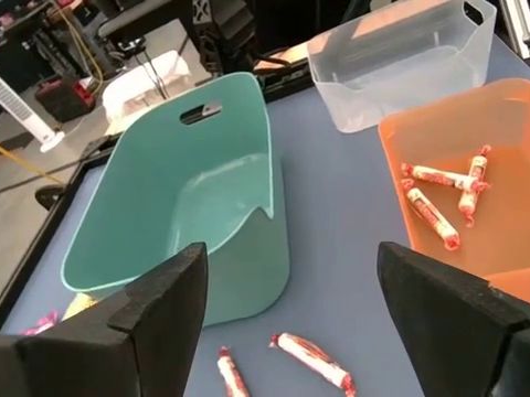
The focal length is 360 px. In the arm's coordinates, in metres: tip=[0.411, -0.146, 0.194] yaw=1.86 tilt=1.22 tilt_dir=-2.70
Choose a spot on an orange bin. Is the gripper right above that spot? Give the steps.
Orange bin: at (522, 221)
Going straight down, the gripper lands: below the picture
Offset right in the picture: about 0.144 m
Offset up in the picture: about 0.136 m
Picture right, in the arm's axes = (cos(yaw), sin(yaw)) = (cos(1.86), sin(1.86)) = (-0.285, 0.958)
Picture up, in the arm's axes = (-sin(yaw), cos(yaw)) = (-0.958, -0.285)
Move = offset right * picture right + offset up * picture up = 0.144 * (-0.285, 0.958) + 0.136 * (-0.958, -0.285) = (-0.171, 0.099) m
Goal = tip + move = (0.411, -0.146) + (-0.171, 0.099) = (0.240, -0.047) m
Distance to move = sqrt((-0.171)^2 + 0.099^2) = 0.198 m
Lined up (within 0.02 m)? 0.198 >= 0.02, so no
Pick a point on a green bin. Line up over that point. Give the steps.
Green bin: at (191, 199)
Going straight down, the gripper lands: below the picture
Offset right in the picture: about -0.191 m
Offset up in the picture: about 0.309 m
Picture right, in the arm's axes = (cos(yaw), sin(yaw)) = (cos(1.86), sin(1.86)) = (-0.285, 0.958)
Picture up, in the arm's axes = (-sin(yaw), cos(yaw)) = (-0.958, -0.285)
Move = offset right * picture right + offset up * picture up = -0.191 * (-0.285, 0.958) + 0.309 * (-0.958, -0.285) = (-0.242, -0.271) m
Goal = tip + move = (0.411, -0.146) + (-0.242, -0.271) = (0.169, -0.417) m
Distance to move = sqrt((-0.242)^2 + (-0.271)^2) = 0.363 m
Lined up before the move (within 0.02 m)? 0.363 >= 0.02, so no
